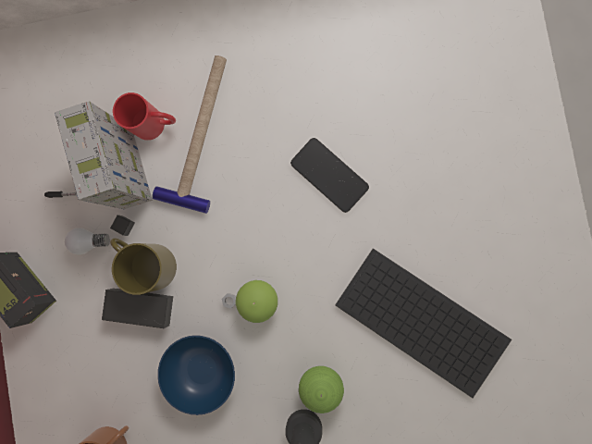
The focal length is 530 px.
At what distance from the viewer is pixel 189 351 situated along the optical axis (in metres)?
1.025

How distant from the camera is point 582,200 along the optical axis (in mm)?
1016

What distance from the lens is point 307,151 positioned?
1036 millimetres

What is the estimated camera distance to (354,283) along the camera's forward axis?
101.2cm

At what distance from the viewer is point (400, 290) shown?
1.005 meters

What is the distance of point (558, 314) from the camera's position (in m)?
1.007

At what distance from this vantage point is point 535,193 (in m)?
1.020

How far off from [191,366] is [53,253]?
1.179 ft

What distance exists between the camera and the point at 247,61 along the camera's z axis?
41.69 inches

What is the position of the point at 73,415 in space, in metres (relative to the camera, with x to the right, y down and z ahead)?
(-0.438, 0.381, 1.037)

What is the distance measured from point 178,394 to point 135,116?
55.0 cm

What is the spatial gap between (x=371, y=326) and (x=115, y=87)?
691 mm

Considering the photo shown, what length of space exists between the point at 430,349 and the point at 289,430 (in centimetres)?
30.0

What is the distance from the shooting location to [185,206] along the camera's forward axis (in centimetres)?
102.8

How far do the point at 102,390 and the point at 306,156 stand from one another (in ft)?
1.996

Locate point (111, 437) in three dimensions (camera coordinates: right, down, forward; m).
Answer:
(-0.346, 0.405, 0.992)

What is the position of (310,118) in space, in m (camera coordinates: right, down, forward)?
(0.028, -0.202, 1.047)

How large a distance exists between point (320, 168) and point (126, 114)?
1.275ft
